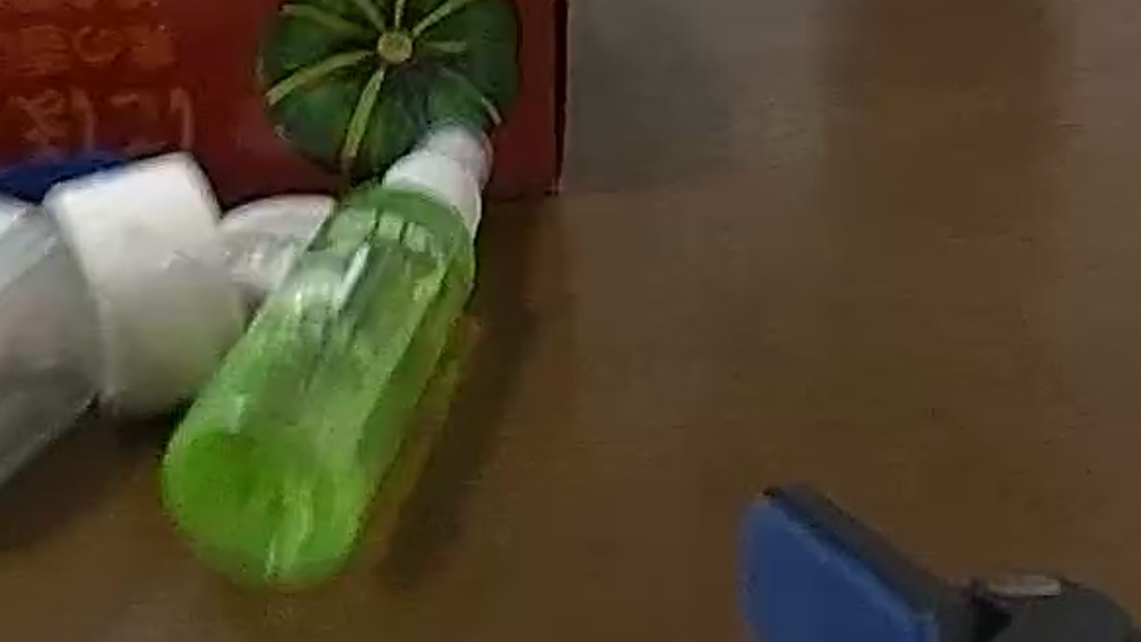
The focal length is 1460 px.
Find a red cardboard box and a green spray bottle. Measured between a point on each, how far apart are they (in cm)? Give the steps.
Red cardboard box: at (297, 61), depth: about 32.1 cm
Green spray bottle: at (275, 465), depth: about 21.6 cm
Offset across the image: about 6.8 cm
Depth offset = 32.1 - 21.6 = 10.5 cm
Straight-line distance = sqrt(offset across the image^2 + depth offset^2) = sqrt(6.8^2 + 10.5^2) = 12.5 cm
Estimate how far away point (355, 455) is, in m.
0.225
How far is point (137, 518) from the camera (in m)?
0.239
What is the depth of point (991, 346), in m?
0.264
